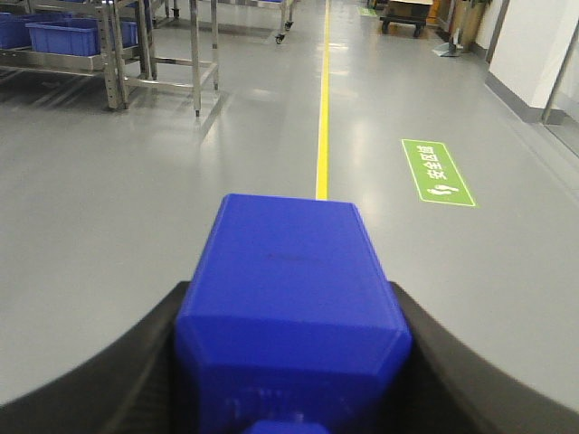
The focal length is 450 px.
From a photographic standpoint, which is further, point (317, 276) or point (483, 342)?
point (483, 342)

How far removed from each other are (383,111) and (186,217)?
1.88m

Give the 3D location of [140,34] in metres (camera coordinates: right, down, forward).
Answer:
(-1.030, -1.163, 3.119)

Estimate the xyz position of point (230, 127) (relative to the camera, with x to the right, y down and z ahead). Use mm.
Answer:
(-361, -455, 2726)

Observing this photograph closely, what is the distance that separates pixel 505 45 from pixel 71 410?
4.27m

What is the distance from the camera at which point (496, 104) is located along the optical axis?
11.806 ft

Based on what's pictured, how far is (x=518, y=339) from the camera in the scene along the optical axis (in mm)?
1466

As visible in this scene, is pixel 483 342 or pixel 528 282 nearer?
pixel 483 342

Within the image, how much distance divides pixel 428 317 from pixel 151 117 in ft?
9.36

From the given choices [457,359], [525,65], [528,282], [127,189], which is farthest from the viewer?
[525,65]

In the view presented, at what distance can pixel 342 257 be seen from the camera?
11.3cm

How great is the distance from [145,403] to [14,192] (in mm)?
2176

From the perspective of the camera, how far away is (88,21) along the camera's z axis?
280.2cm

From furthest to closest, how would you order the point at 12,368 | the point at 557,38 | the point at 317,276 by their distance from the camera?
the point at 557,38 > the point at 12,368 > the point at 317,276

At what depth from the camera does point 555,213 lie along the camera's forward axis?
218.6cm

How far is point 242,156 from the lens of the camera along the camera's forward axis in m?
2.41

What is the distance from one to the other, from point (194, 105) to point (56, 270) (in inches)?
61.88

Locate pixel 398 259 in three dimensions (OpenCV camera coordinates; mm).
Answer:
(429, 223, 1766)

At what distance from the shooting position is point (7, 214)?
1.78m

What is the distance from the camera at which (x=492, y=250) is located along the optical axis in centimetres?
187.7

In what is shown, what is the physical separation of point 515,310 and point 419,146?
1364 mm

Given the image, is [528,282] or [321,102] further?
[321,102]

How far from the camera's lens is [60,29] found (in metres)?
2.45
